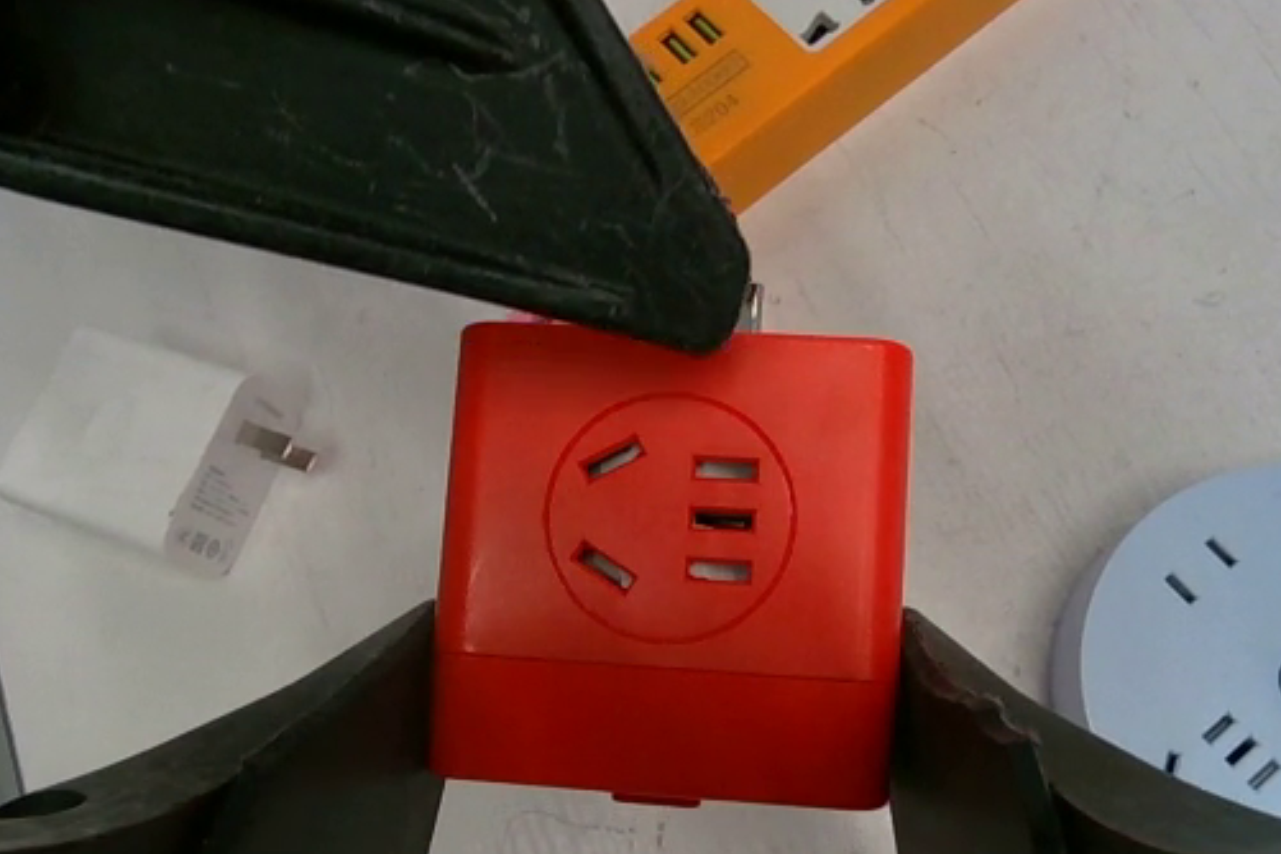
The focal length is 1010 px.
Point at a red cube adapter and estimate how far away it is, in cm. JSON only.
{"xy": [673, 574], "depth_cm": 12.1}
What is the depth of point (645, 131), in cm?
10.2
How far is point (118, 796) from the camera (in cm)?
7.8
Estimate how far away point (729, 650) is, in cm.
12.0
